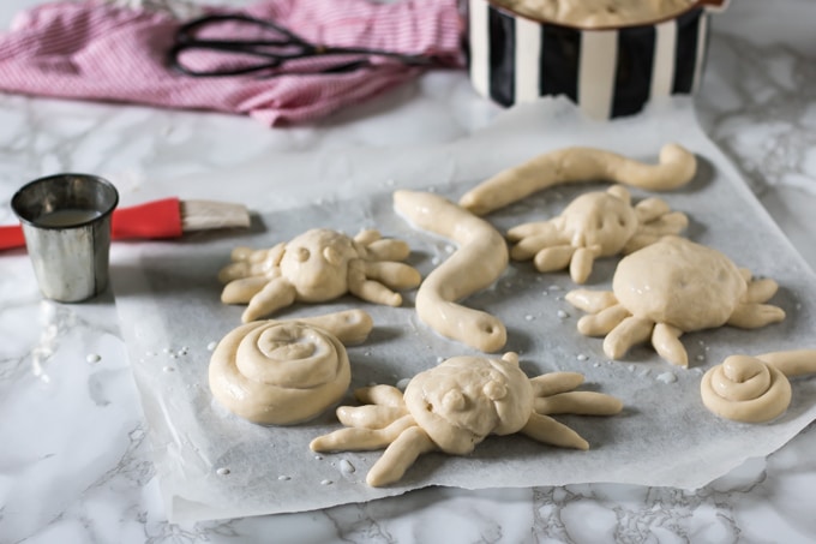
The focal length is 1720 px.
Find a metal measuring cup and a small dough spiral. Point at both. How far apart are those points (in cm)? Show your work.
Metal measuring cup: pixel (67, 233), depth ≈ 89.6 cm
Small dough spiral: pixel (280, 370), depth ≈ 83.5 cm
Offset across the image ≈ 13.3 cm
Depth offset = 89.6 - 83.5 = 6.1 cm
Total distance = sqrt(offset across the image^2 + depth offset^2) = sqrt(13.3^2 + 6.1^2) = 14.6 cm
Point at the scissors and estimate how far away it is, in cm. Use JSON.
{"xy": [268, 48], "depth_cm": 116.3}
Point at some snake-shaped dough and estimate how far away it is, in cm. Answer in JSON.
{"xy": [581, 171], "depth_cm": 102.0}
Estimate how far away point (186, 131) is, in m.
1.090
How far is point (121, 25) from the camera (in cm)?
116.8
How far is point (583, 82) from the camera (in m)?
1.058
